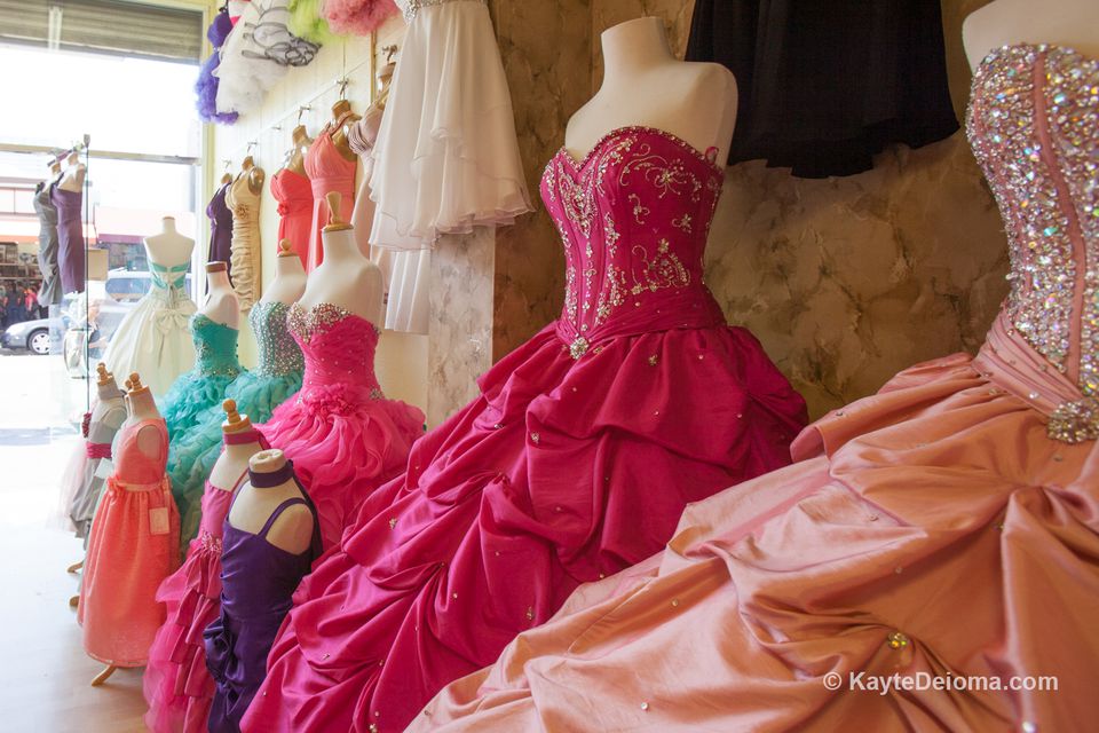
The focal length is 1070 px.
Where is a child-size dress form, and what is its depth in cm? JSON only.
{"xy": [129, 553], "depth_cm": 328.5}
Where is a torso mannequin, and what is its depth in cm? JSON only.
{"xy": [654, 93], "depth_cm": 235.9}
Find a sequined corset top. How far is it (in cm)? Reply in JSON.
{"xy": [633, 235], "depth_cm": 233.1}
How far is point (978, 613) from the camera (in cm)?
152.1
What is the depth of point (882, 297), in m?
2.435
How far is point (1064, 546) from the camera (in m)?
1.508
